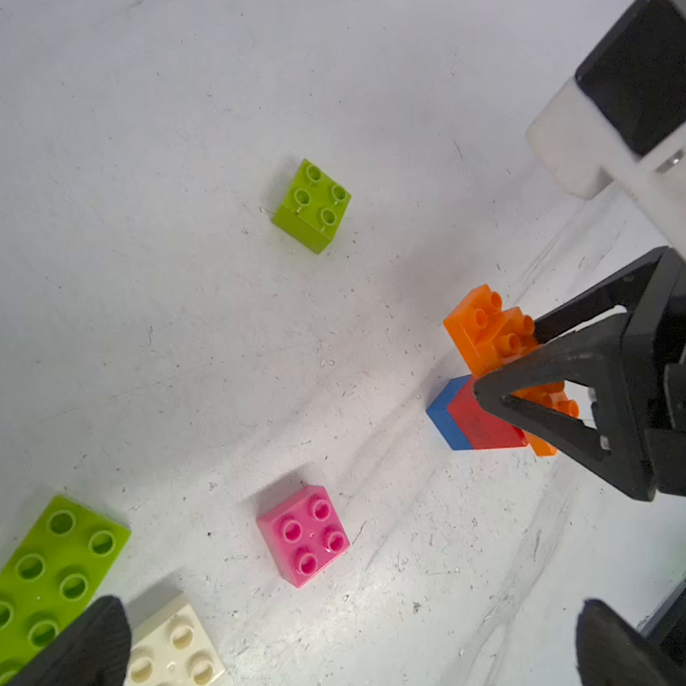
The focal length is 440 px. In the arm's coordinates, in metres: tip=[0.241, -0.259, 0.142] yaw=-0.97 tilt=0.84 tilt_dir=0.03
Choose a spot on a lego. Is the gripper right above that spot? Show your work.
Lego: at (46, 583)
Where the gripper would land: (215, 542)
Gap right in the picture ≈ -0.063 m
Gap up in the picture ≈ -0.007 m
Picture right, in the arm's axes = (cos(yaw), sin(yaw)) = (cos(-0.97), sin(-0.97)) = (0.565, -0.825)
Picture up, in the arm's axes = (-sin(yaw), cos(yaw)) = (0.825, 0.565)
Move = gap right * picture right + gap up * picture up = -0.063 * (0.565, -0.825) + (-0.007) * (0.825, 0.565) = (-0.041, 0.048) m
Target = tip + move = (0.241, -0.259) + (-0.041, 0.048) = (0.200, -0.211) m
Length of the move = sqrt((-0.041)^2 + 0.048^2) = 0.063 m
Lined up (within 0.02 m)? 0.063 >= 0.02, so no
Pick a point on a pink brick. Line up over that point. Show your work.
Pink brick: at (302, 528)
Where the gripper would land: (215, 542)
Gap right in the picture ≈ 0.032 m
Gap up in the picture ≈ 0.006 m
Picture right, in the arm's axes = (cos(yaw), sin(yaw)) = (cos(-0.97), sin(-0.97)) = (0.565, -0.825)
Picture up, in the arm's axes = (-sin(yaw), cos(yaw)) = (0.825, 0.565)
Move = gap right * picture right + gap up * picture up = 0.032 * (0.565, -0.825) + 0.006 * (0.825, 0.565) = (0.023, -0.023) m
Target = tip + move = (0.241, -0.259) + (0.023, -0.023) = (0.264, -0.282) m
Length of the move = sqrt(0.023^2 + (-0.023)^2) = 0.033 m
Lined up before moving (within 0.02 m)? 0.033 >= 0.02, so no
